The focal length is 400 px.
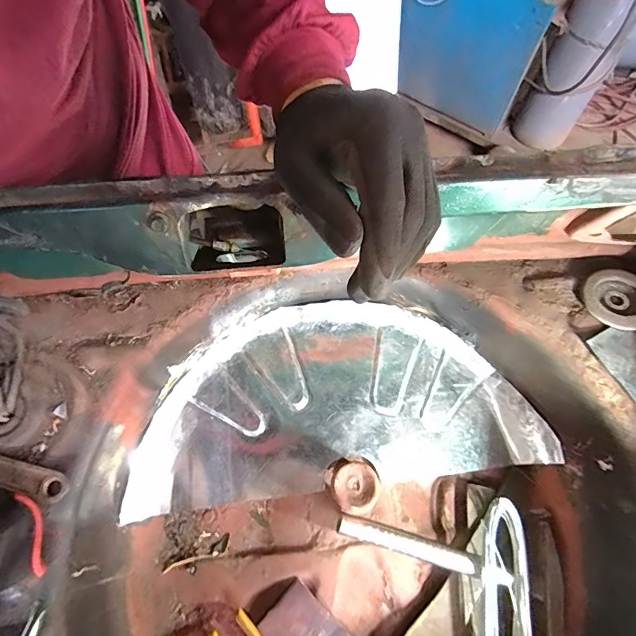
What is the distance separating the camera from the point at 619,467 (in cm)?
48.6

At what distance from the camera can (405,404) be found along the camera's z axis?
58.4 centimetres

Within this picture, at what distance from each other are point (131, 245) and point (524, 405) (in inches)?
21.61

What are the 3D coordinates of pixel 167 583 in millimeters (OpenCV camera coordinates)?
(-186, 325, 501)

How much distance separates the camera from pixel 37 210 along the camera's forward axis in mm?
269

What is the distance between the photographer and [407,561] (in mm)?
500

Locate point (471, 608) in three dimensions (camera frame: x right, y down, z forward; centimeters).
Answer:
(17.9, 34.1, 49.3)

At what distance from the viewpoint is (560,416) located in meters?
0.546

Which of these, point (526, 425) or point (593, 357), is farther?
point (526, 425)

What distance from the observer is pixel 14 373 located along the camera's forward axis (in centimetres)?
45.6

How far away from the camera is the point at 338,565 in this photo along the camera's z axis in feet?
1.609

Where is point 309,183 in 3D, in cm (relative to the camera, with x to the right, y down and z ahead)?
(-0.5, -7.2, 21.4)

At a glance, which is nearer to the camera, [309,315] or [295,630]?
[295,630]

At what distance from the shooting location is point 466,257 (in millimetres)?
556

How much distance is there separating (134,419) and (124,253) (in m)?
0.284

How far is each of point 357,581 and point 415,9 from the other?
6.688 ft

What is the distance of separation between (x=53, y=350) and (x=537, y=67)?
195.4 centimetres

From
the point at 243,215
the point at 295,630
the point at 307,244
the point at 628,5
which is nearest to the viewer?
the point at 307,244

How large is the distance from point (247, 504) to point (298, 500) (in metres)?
0.071

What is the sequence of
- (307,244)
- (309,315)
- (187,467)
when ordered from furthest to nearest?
(309,315)
(187,467)
(307,244)

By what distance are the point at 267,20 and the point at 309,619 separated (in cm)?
57.9

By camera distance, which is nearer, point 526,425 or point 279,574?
point 279,574

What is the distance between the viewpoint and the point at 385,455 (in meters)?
0.549
